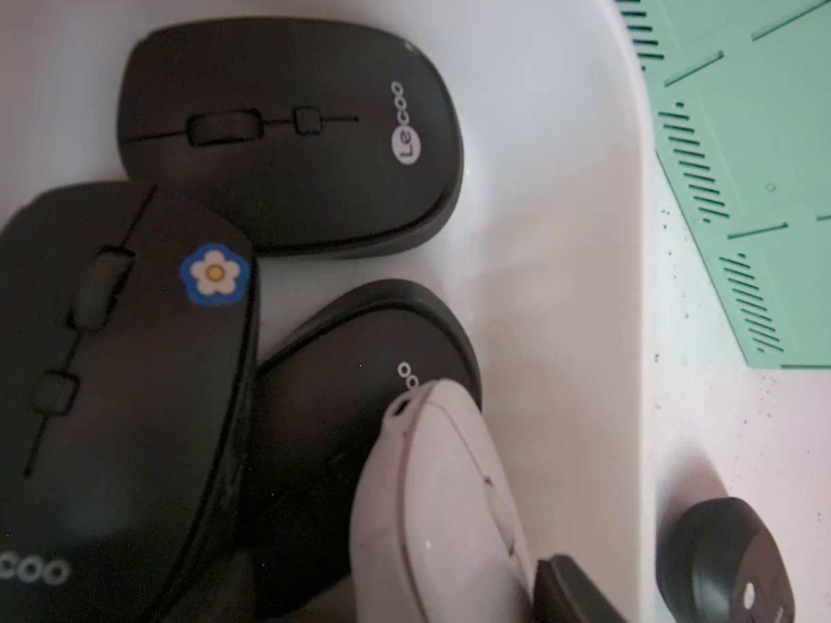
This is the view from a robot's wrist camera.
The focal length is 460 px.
[request] Treating the picture as a map oriented with south at the top, which is further south: the flower sticker near (216, 275) or the white mouse near (443, 552)?
[reply] The flower sticker
[request] Should a rope on the flower sticker near (216, 275) be pulled rightwards to centre it in the frame?
[reply] Yes
[request] Asked which side of the white mouse near (443, 552) the flower sticker near (216, 275) is on, which answer would be the truth, left or right?
[reply] Left
